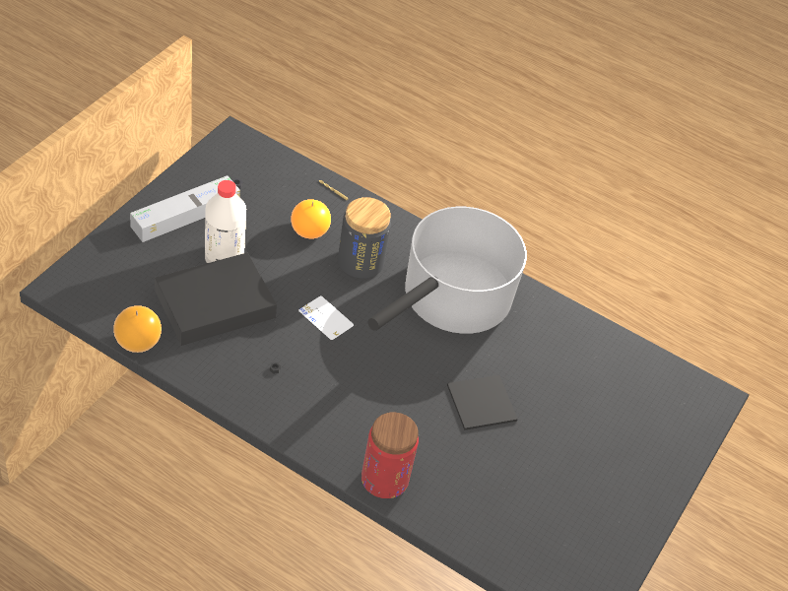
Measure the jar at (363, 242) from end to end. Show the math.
Real size ≈ 14.3 cm
Edges: (359, 277), (370, 198)
Apparent size = √((370 − 359)² + (277 − 198)²) = 80 px
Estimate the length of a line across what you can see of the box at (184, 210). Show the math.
Real size ≈ 5.3 cm
Edges: (178, 195), (189, 222)
Apparent size = √((189 − 178)² + (222 − 195)²) = 29 px
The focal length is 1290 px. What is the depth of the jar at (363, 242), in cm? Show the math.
Depth = focal length × real size / apparent size = 1290 × 14.3 / 80 = 230.6 cm
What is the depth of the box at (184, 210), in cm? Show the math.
Depth = focal length × real size / apparent size = 1290 × 5.3 / 29 = 235.8 cm
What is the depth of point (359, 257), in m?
2.247
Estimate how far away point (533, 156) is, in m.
3.595
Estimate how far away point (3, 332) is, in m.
2.397
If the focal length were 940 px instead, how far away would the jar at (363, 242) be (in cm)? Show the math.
Depth = focal length × real size / apparent size = 940 × 14.3 / 80 = 168.0 cm
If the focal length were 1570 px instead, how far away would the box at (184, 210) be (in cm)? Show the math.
Depth = focal length × real size / apparent size = 1570 × 5.3 / 29 = 286.9 cm
